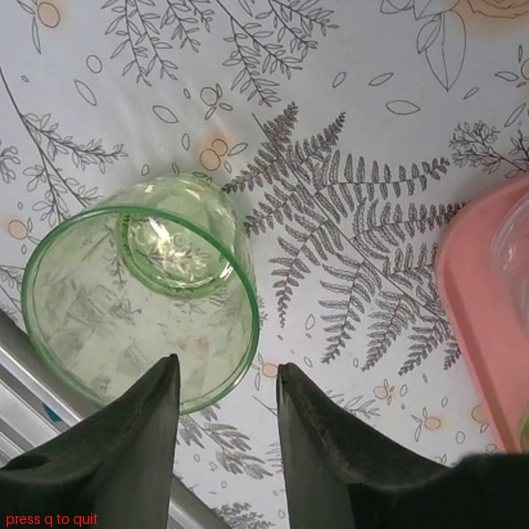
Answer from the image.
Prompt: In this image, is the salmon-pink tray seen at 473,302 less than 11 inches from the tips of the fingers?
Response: yes

